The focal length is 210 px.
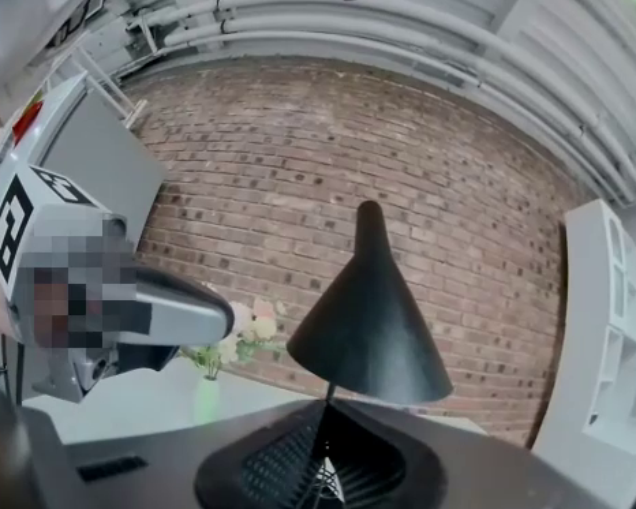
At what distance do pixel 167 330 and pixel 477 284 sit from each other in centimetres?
101.1

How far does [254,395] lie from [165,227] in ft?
2.624

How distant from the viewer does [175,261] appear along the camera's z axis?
78.4 cm

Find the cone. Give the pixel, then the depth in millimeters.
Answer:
[370,318], 155 millimeters

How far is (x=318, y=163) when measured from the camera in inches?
34.48

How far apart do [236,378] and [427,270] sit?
2.776ft

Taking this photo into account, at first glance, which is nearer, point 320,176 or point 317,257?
point 317,257

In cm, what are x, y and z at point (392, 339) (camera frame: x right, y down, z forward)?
(5.7, 6.4, 14.2)

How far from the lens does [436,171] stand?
2.870 ft

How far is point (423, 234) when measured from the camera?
79.6 centimetres

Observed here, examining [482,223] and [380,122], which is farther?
[380,122]

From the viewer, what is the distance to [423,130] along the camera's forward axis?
0.940 meters

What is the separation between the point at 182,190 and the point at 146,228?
0.803ft

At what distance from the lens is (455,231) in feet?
2.630

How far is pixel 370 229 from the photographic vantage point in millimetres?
264

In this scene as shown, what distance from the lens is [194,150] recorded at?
0.928m

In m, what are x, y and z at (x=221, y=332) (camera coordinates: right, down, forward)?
(-0.067, 0.051, 0.127)

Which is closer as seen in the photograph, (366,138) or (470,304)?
(470,304)
